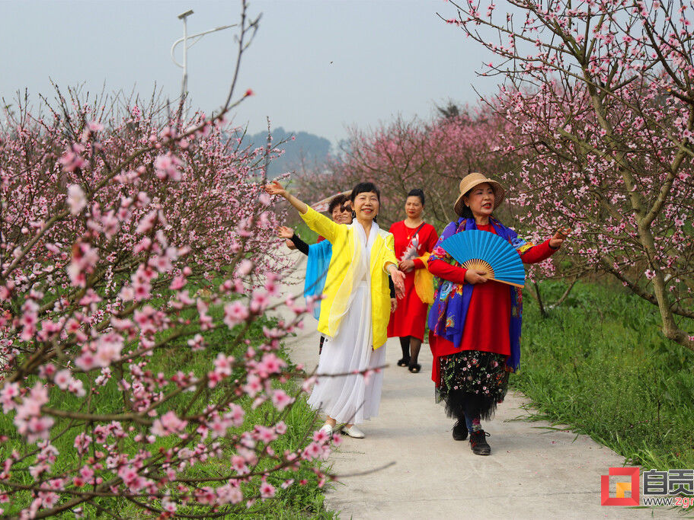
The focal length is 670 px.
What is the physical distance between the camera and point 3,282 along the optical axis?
194 centimetres

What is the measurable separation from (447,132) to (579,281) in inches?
447

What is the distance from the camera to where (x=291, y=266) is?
1184 cm

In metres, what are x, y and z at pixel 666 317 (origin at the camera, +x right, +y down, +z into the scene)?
(1.76, 0.31, 3.68)

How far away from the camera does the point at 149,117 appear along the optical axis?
821 centimetres

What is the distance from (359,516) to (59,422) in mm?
2315

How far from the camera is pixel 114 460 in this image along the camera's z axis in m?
2.33

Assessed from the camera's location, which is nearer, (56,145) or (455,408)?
(455,408)

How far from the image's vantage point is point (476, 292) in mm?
4797

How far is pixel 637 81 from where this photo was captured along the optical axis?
5873 millimetres

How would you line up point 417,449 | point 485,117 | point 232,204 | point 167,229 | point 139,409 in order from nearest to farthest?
point 139,409, point 167,229, point 417,449, point 232,204, point 485,117

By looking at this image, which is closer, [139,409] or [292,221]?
[139,409]

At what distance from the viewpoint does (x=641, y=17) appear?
3323 mm

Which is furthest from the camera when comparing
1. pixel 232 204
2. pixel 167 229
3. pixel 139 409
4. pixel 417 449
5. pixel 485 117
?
pixel 485 117

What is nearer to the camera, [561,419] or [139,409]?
[139,409]

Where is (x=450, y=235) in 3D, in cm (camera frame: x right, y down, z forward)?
(78, -18, 506)

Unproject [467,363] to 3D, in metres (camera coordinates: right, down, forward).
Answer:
(0.86, 0.74, 4.80)

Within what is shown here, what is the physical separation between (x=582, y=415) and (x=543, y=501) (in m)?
1.62

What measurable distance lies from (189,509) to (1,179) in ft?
6.94

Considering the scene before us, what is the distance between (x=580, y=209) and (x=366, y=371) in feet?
13.5

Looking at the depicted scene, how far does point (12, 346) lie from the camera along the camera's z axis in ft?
12.3

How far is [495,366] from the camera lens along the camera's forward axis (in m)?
4.80

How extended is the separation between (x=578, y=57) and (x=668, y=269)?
5.09 ft
